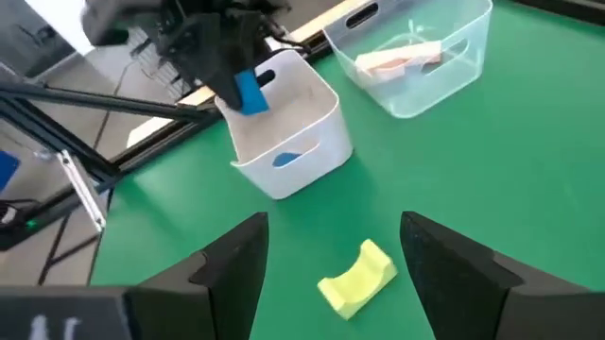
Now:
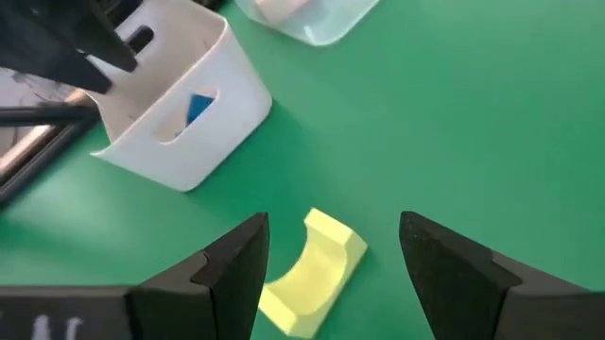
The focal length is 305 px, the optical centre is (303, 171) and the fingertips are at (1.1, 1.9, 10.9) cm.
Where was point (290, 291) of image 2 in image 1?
[342, 286]
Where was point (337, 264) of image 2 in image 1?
[375, 278]
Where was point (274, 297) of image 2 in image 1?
[332, 287]
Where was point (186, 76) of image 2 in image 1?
[304, 131]
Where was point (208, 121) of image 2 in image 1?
[307, 158]
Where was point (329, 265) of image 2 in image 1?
[370, 277]
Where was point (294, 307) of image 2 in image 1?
[343, 296]
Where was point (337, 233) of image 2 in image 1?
[380, 260]
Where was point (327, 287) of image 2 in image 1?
[366, 290]
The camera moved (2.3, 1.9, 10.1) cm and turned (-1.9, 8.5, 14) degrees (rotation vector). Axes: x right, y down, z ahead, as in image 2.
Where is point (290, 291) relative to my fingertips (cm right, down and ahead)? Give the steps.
Same point in image 1: (342, 286)
Lens distortion: small
Corrected for the turn = (342, 286) rotated by (1.9, -8.5, -14) degrees = (322, 266)
Disparity in x = 322 − 290 = 32 px
Pixels from centre = 322 − 303 = 19 px
Depth = (focal length × move right − pixels from centre × move ahead) / disparity = (305 × 2.3 − 19 × 10.1) / 32 = (701.5 − 191.9) / 32 = 509.6 / 32 = 15.9 cm
Right of the camera = (x − centre x) × depth / focal length = (290 − 303) × 15.9 / 305 = -0.7 cm
Down from the camera = (y − centre y) × depth / focal length = (291 − 171) × 15.9 / 305 = 6.3 cm
From the fingertips = (right, down, depth) − fingertips = (-0.7, 6.3, 15.9) − (1.1, 1.9, 10.9) = (-1.8, 4.4, 5.0) cm
Between the fingers? no
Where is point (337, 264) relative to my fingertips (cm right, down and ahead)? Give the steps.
Same point in image 1: (375, 278)
Lens distortion: small
Corrected for the turn = (375, 278) rotated by (1.9, -8.5, -14) degrees = (350, 250)
Disparity in y = 250 − 264 = -14 px
Pixels from centre = 250 − 171 = 79 px
Depth = (focal length × move down − pixels from centre × move ahead) / disparity = (305 × 1.9 − 79 × 10.1) / (-14) = (579.5 − 797.9) / (-14) = -218.4 / (-14) = 15.6 cm
Right of the camera = (x − centre x) × depth / focal length = (337 − 303) × 15.6 / 305 = 1.7 cm
Down from the camera = (y − centre y) × depth / focal length = (264 − 171) × 15.6 / 305 = 4.8 cm
From the fingertips = (right, down, depth) − fingertips = (1.7, 4.8, 15.6) − (1.1, 1.9, 10.9) = (0.6, 2.9, 4.7) cm
Between the fingers? no
